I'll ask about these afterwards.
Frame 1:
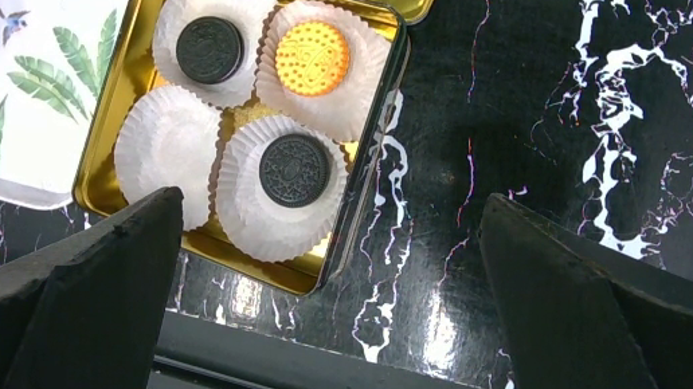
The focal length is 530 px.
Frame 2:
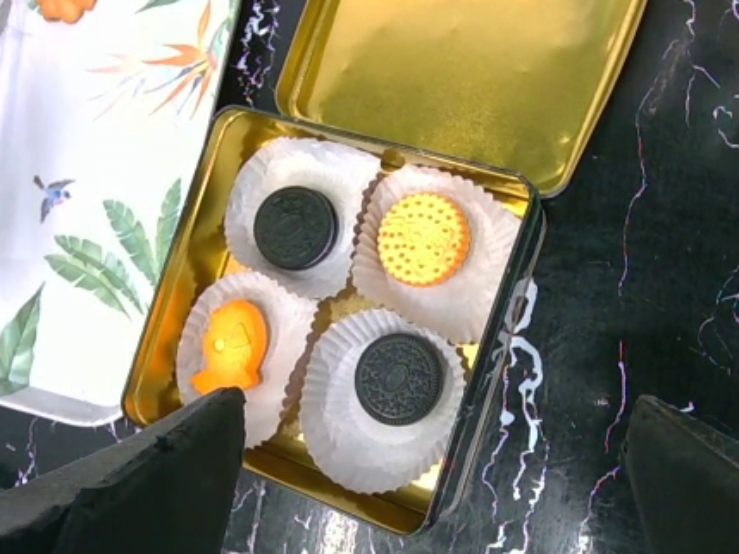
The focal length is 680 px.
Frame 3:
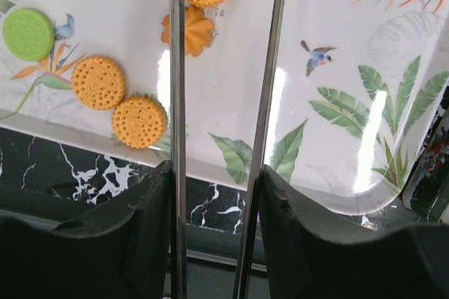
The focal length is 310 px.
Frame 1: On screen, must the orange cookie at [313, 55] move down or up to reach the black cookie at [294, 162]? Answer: down
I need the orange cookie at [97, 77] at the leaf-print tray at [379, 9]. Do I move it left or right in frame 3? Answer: right
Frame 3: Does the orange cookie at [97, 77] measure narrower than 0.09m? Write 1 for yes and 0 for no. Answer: 1
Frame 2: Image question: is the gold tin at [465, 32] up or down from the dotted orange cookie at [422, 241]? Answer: up
